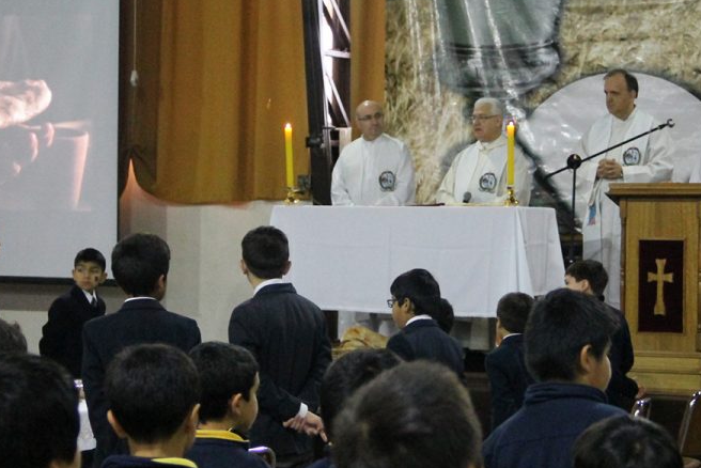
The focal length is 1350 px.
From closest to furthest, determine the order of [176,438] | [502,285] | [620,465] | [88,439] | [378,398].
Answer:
[378,398] < [620,465] < [176,438] < [88,439] < [502,285]

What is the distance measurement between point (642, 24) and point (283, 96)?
244cm

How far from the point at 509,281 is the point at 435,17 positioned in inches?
113

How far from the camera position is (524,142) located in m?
9.15

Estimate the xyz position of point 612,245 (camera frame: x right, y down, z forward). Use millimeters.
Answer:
(1583, 68, 8095)

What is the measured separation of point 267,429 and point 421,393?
2.98 metres

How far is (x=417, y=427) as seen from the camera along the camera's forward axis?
162cm

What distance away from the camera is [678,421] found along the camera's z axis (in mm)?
6414

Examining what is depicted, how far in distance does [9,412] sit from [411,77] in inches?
292

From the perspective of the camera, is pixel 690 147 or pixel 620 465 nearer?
pixel 620 465

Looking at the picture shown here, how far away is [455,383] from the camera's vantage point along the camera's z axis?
5.60ft

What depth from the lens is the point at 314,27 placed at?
9272 millimetres

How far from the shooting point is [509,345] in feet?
15.8

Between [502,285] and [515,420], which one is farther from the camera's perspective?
[502,285]

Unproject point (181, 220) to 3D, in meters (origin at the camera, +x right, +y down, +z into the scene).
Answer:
(-1.19, -0.09, 9.51)

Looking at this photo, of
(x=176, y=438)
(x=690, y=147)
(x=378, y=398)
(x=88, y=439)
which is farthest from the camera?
(x=690, y=147)

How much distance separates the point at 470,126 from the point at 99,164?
2.53 meters

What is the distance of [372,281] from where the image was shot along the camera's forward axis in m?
7.35

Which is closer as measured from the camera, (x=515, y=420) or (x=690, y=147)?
(x=515, y=420)

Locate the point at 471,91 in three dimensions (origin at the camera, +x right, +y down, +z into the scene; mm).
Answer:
(833, -980, 9259)

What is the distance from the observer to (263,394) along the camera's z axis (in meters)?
4.45

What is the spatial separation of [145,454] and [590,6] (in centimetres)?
692

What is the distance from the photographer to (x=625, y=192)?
6.90 m
